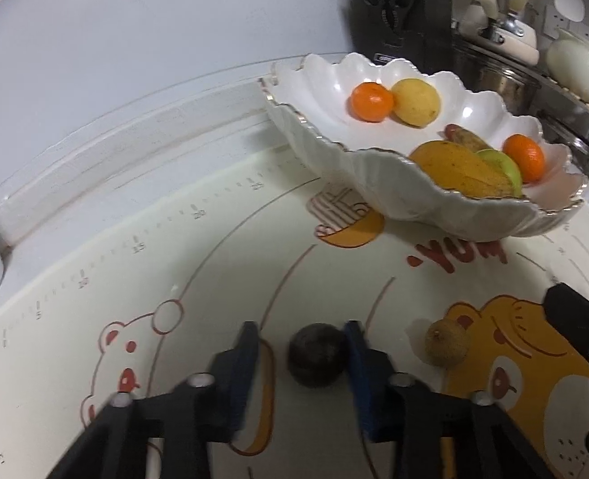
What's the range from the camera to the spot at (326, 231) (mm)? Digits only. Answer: 175
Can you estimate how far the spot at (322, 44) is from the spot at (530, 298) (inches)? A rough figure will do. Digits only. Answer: 15
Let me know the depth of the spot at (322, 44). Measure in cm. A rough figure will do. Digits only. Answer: 32
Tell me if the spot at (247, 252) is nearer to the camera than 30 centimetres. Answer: yep
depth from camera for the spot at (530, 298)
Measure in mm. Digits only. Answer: 134
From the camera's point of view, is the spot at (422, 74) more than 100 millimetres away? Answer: yep
